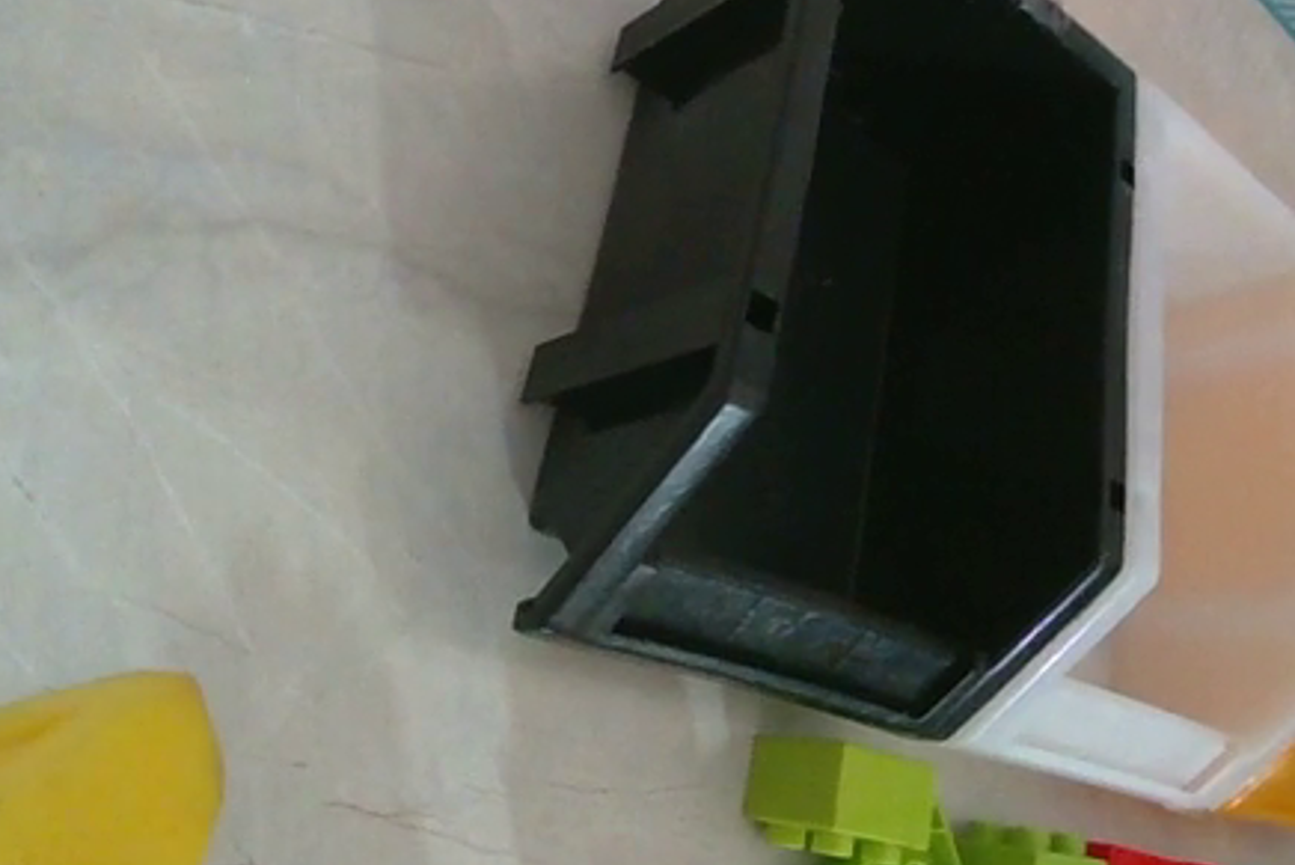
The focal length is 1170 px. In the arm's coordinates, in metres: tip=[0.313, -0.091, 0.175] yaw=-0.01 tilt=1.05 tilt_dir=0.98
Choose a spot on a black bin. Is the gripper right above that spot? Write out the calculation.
Black bin: pixel (892, 283)
Going straight down, the gripper lands at: (157, 732)
Error right in the picture ≈ 0.181 m
Error up in the picture ≈ 0.125 m
Picture right, in the arm's axes = (cos(yaw), sin(yaw)) = (cos(-0.01), sin(-0.01)) = (1.000, -0.010)
Picture up, in the arm's axes = (-sin(yaw), cos(yaw)) = (0.010, 1.000)
Move = error right · picture right + error up · picture up = 0.181 · (1.000, -0.010) + 0.125 · (0.010, 1.000) = (0.182, 0.123) m
Target = tip + move = (0.313, -0.091) + (0.182, 0.123) = (0.495, 0.032) m
Distance to move = √(0.182² + 0.123²) = 0.220 m
Lined up (within 0.02 m)? 0.220 ≥ 0.02, so no
